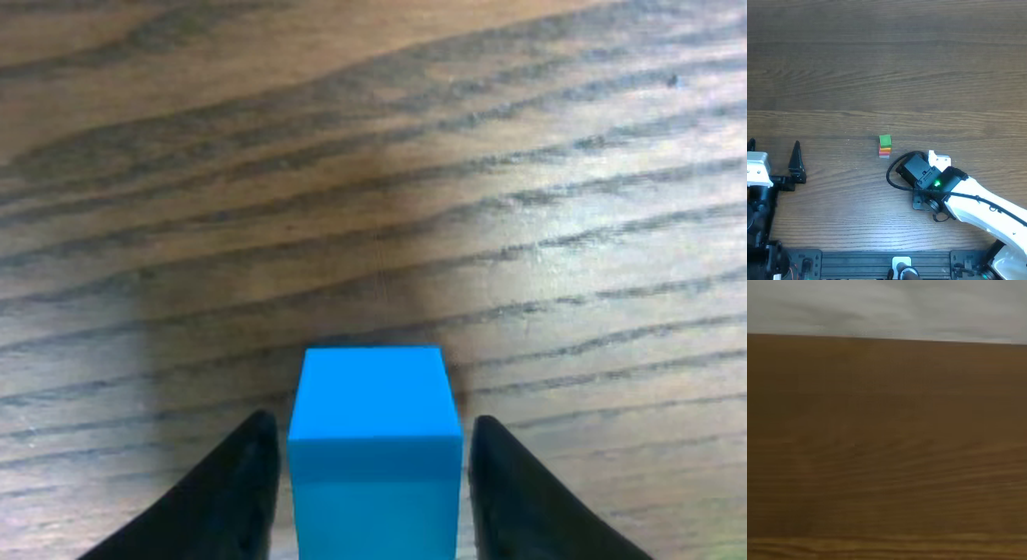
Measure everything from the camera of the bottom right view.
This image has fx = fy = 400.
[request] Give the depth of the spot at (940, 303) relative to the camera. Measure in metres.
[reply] 0.609 metres.
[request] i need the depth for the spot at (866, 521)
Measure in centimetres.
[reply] 32.8 centimetres.
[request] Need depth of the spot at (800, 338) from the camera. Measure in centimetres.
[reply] 64.1 centimetres.
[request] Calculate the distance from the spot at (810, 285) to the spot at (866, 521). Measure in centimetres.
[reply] 41.0 centimetres.
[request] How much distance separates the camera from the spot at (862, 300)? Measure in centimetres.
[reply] 61.2 centimetres.
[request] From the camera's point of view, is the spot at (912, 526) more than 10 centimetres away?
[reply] Yes.
